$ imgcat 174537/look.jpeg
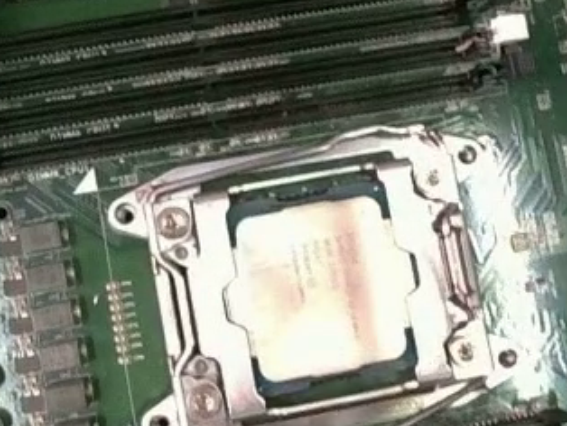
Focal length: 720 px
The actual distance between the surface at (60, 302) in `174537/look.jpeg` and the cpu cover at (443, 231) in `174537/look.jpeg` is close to 10cm.
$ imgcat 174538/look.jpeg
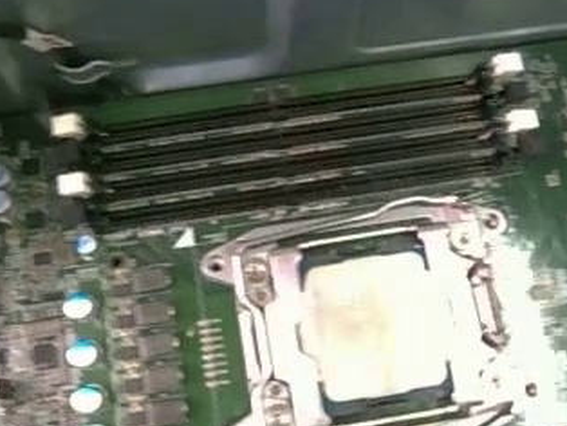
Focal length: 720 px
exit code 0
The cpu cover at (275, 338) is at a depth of 23cm.
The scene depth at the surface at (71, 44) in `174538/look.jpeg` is 21cm.
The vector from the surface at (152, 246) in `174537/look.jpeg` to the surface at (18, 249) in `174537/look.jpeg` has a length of 3cm.
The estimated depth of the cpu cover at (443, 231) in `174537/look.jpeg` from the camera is 19cm.
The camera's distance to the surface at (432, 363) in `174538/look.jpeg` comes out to 23cm.
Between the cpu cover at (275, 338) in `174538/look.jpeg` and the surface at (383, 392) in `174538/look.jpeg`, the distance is 4cm.
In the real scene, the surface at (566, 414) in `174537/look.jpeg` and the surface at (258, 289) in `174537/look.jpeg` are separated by 9cm, point to point.
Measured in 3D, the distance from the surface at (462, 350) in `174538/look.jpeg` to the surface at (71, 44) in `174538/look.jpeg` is 15cm.
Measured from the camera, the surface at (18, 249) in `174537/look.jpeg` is 19cm away.
